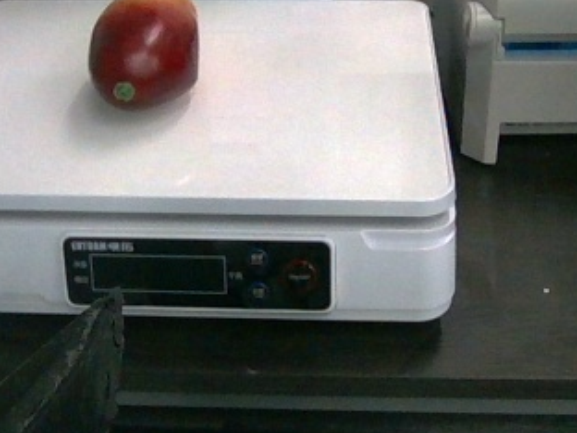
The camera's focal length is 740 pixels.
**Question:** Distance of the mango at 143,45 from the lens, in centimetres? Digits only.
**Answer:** 40.1

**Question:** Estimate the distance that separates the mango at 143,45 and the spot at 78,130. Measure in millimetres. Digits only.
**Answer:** 62

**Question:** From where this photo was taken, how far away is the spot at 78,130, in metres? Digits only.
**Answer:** 0.422

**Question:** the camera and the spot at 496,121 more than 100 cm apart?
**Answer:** no

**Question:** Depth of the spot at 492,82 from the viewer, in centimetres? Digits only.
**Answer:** 49.5

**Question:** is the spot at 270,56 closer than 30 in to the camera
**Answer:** yes

